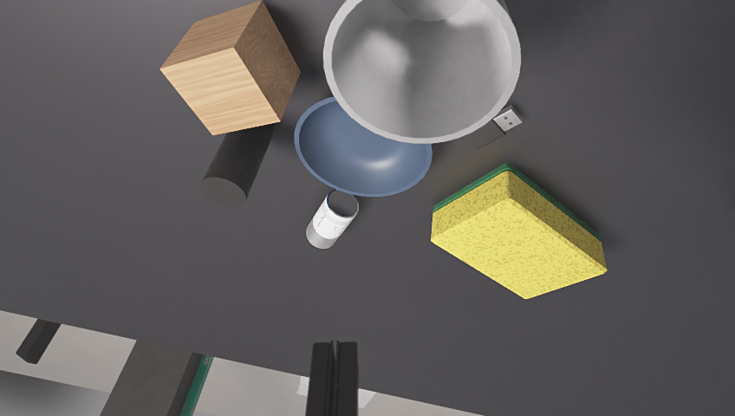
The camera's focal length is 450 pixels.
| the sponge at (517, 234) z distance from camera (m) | 0.297 |
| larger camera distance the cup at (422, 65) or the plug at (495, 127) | plug |
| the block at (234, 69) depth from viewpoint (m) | 0.213 |
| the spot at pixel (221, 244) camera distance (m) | 0.433 |
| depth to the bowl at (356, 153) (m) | 0.302 |
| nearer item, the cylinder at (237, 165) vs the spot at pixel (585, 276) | cylinder at (237, 165) |
